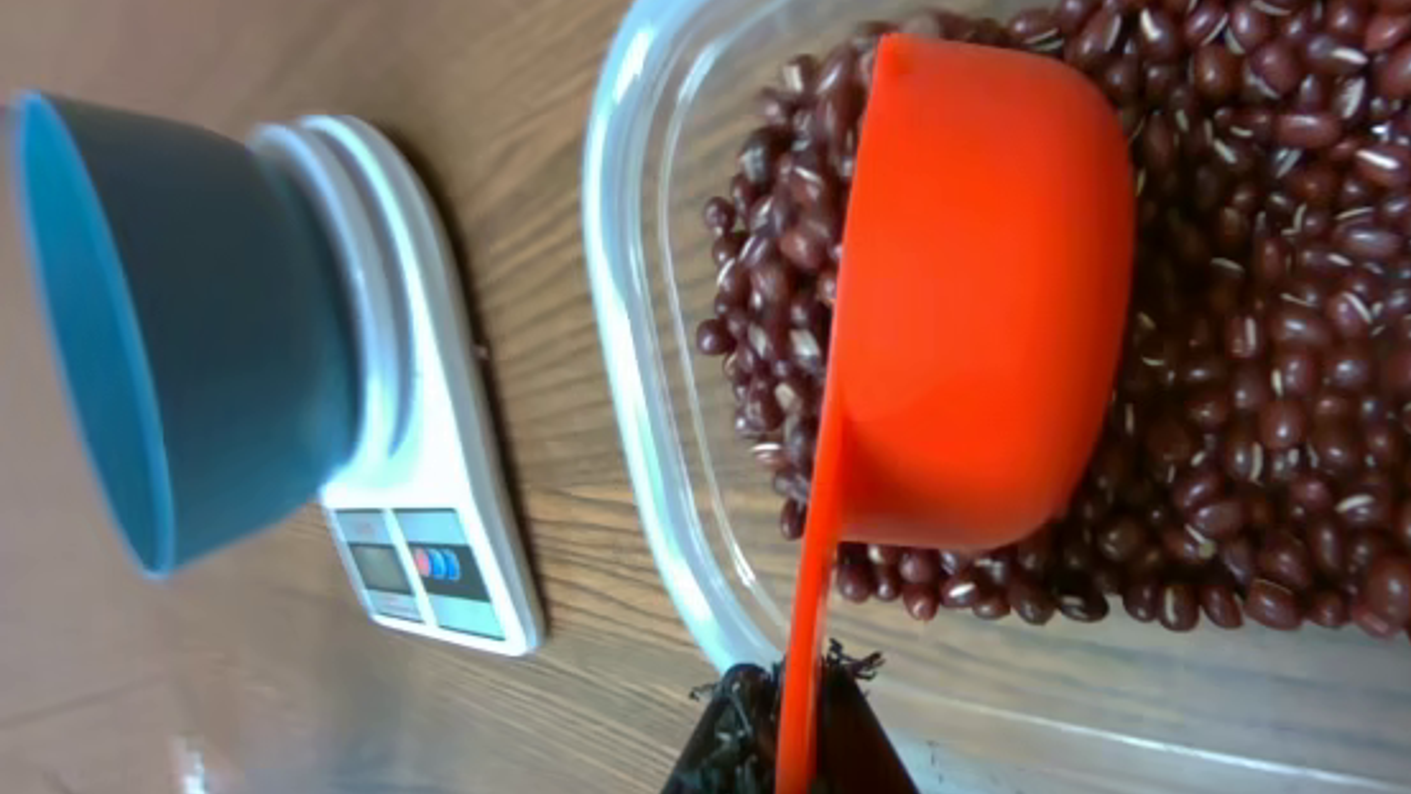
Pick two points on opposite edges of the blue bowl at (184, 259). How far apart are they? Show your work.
Actual span ≈ 13.7 cm
Opposite edges: (141, 115), (259, 527)
Apparent span = √((259 − 141)² + (527 − 115)²) = 429 px
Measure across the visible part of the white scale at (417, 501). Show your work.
Actual span ≈ 21.3 cm
Opposite edges: (321, 117), (452, 642)
Apparent span = √((452 − 321)² + (642 − 117)²) = 541 px
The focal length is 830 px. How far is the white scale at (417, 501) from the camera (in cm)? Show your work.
Distance = focal length × actual span / apparent span = 830 × 21.3 / 541 = 32.7 cm
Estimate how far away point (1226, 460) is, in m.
0.11
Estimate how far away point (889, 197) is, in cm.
9.1
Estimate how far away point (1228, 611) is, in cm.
11.1
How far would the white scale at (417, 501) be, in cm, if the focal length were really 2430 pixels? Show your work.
Distance = focal length × actual span / apparent span = 2430 × 21.3 / 541 = 95.7 cm
